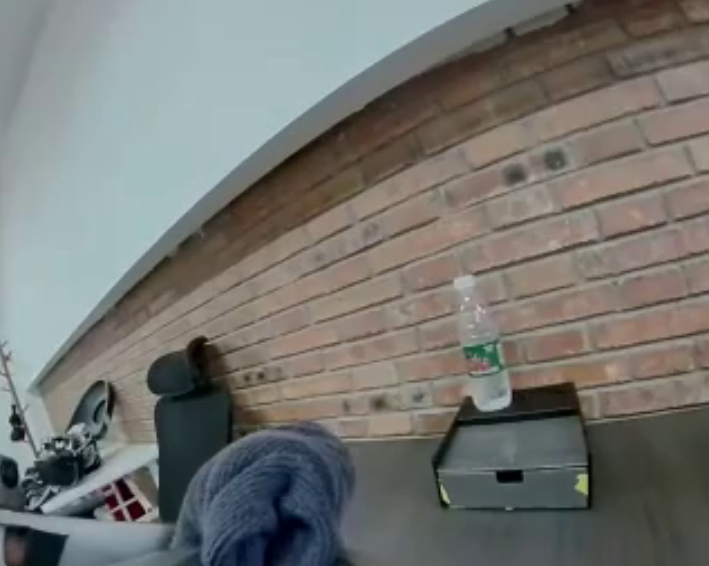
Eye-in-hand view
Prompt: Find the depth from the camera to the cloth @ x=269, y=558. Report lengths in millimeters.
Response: 64mm

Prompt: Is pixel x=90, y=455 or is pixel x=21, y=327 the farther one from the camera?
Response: Pixel x=21, y=327

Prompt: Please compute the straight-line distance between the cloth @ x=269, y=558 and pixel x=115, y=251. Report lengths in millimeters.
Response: 1207mm

